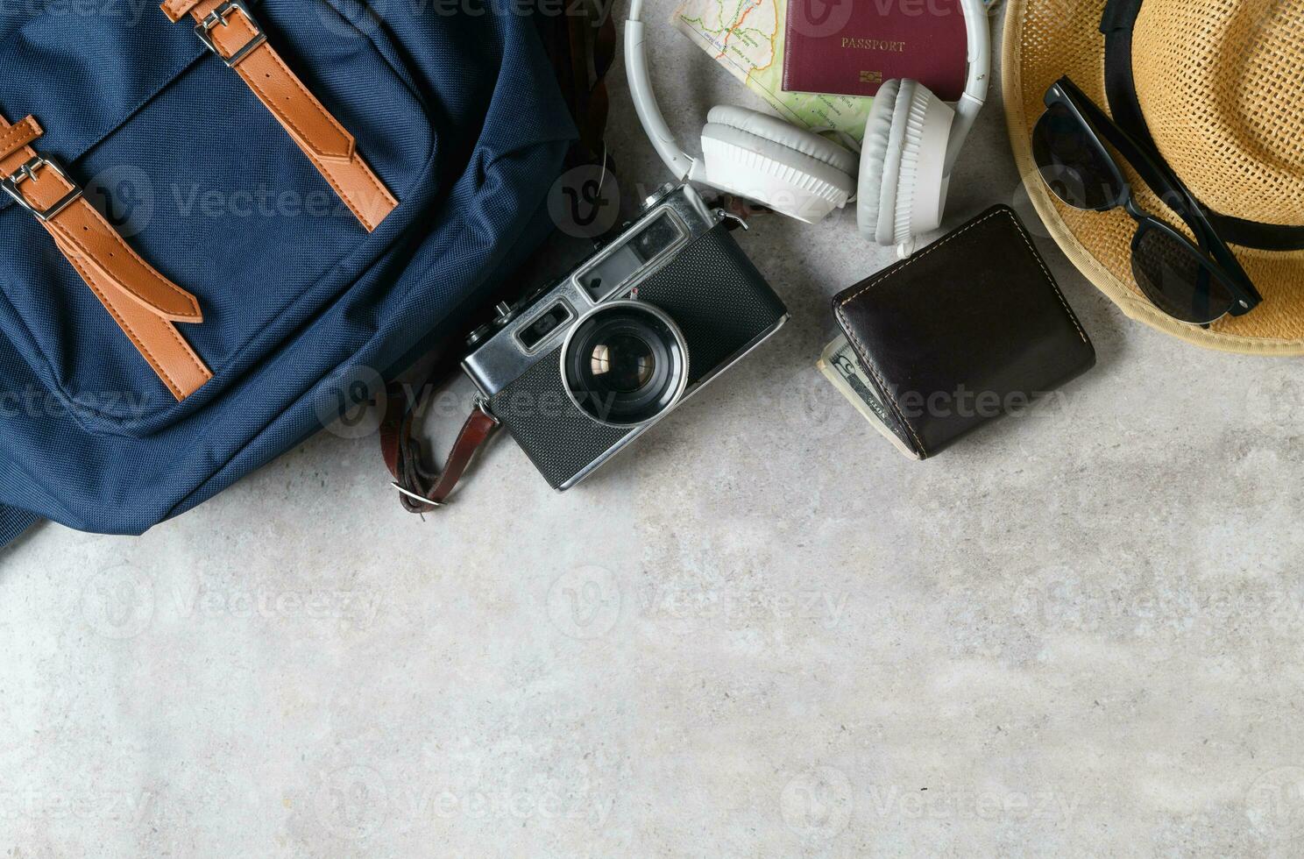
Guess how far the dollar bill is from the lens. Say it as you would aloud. fifty-five centimetres
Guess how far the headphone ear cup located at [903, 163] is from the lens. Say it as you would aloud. forty-eight centimetres
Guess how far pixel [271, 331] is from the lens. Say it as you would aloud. fifty centimetres
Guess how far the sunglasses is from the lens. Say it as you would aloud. forty-nine centimetres
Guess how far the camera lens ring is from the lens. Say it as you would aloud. fifty-two centimetres
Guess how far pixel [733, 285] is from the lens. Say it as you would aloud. fifty-one centimetres
